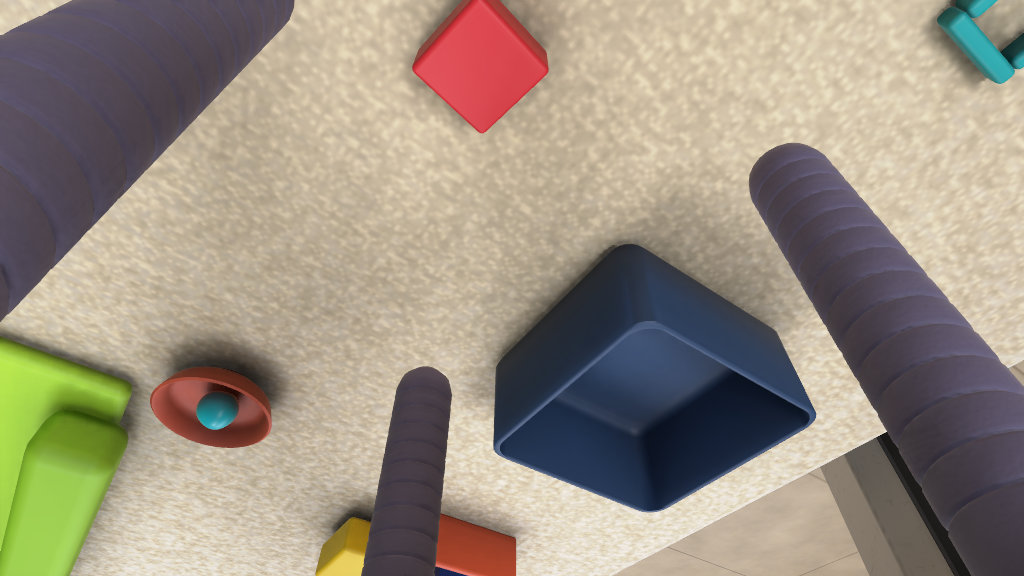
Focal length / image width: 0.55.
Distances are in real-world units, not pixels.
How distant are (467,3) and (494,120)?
37 mm

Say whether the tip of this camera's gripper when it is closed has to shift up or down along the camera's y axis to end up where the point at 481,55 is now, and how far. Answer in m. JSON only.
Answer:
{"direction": "up", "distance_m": 0.052}

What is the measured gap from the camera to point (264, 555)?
1.458 ft

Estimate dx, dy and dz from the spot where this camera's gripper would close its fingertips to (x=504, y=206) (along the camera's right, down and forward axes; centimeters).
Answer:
(0.1, -1.3, 9.5)

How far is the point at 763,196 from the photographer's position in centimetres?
12.0

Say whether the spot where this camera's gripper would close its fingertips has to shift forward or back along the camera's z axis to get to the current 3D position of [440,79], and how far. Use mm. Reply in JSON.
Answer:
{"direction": "forward", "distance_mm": 43}

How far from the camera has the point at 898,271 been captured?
8.9cm

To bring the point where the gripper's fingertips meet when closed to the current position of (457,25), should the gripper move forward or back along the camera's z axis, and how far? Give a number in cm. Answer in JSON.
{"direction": "forward", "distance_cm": 3.2}

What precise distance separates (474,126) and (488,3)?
39 millimetres

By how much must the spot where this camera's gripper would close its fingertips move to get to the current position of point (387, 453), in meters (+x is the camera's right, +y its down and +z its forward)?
(-0.029, 0.064, 0.013)

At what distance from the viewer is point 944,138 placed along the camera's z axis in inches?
8.44

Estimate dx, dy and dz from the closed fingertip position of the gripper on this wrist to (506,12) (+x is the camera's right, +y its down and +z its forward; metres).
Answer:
(0.002, -0.066, 0.040)

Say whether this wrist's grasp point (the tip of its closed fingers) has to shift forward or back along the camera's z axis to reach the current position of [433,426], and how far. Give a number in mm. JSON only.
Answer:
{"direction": "forward", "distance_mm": 19}

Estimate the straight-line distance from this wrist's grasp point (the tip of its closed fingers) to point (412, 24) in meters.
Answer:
0.088

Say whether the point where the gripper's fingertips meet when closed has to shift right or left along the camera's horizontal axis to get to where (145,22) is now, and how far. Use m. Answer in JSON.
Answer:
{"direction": "left", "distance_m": 0.037}

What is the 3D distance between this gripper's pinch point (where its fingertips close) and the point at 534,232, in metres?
0.105

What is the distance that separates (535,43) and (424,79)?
3.8 cm

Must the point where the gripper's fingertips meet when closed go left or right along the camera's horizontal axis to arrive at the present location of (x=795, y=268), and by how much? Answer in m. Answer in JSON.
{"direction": "right", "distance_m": 0.057}

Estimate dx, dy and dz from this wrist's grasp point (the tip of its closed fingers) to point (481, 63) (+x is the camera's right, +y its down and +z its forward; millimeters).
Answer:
(-5, -50, 39)

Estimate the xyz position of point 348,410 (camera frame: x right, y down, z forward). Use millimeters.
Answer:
(-93, 70, 324)
